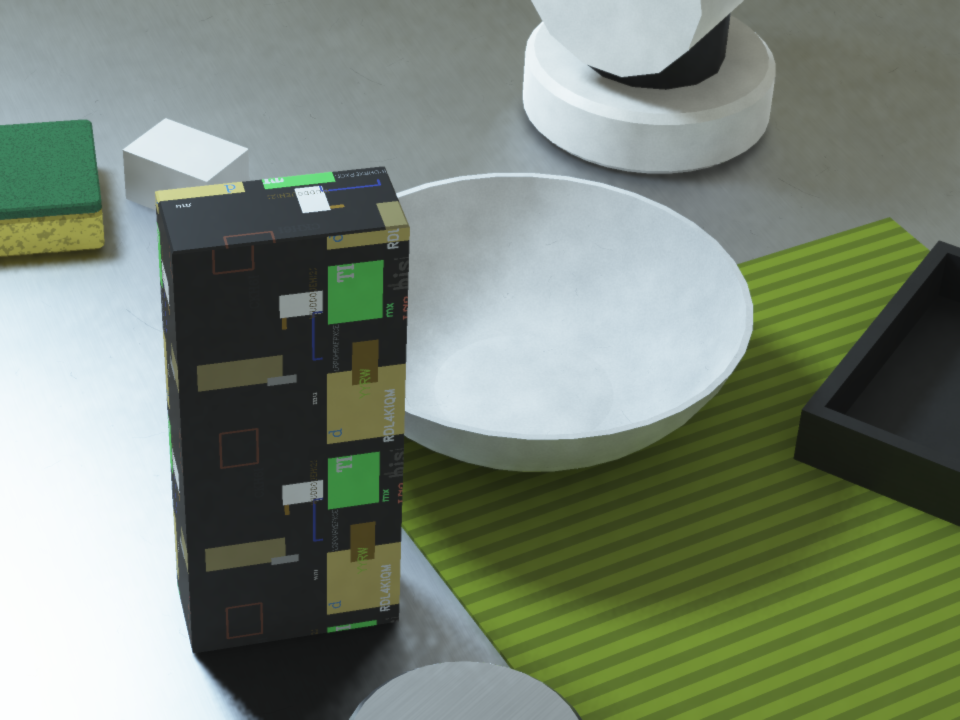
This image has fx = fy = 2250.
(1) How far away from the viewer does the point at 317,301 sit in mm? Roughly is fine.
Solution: 762
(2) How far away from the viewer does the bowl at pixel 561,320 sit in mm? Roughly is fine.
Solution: 1010
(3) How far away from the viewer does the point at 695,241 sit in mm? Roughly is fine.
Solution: 985
